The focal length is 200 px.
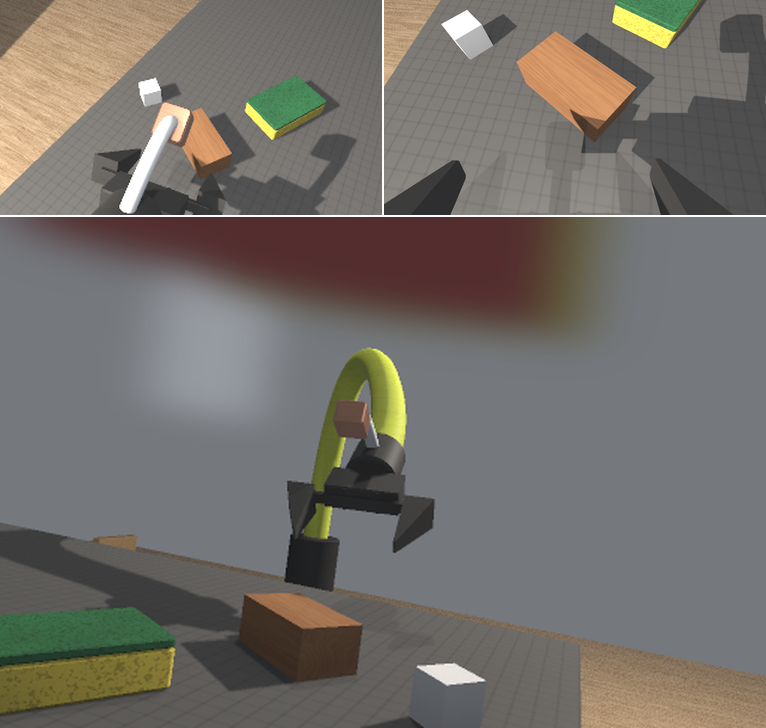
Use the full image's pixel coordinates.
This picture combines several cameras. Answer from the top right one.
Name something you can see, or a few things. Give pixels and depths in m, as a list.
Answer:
- block [576,84]: 0.170 m
- cube [468,34]: 0.208 m

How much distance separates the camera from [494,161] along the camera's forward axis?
18.0 cm

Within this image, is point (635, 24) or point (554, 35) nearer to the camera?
point (554, 35)

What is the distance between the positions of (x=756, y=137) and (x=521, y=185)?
0.709ft

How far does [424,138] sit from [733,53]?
1.103ft

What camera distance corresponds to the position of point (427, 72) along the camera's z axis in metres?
0.225

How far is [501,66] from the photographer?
8.87 inches

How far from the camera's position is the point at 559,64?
179 millimetres

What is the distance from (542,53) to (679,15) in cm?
14.8

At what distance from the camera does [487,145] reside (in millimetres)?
186

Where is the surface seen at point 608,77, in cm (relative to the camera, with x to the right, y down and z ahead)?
(2.9, -2.6, 17.2)

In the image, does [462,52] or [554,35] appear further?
[462,52]

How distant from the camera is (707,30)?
0.240m

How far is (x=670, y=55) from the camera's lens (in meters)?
0.226

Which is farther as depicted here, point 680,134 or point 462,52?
point 462,52

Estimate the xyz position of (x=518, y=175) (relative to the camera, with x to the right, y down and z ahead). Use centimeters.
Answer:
(-4.9, 6.0, 17.4)

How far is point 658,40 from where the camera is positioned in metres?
0.225
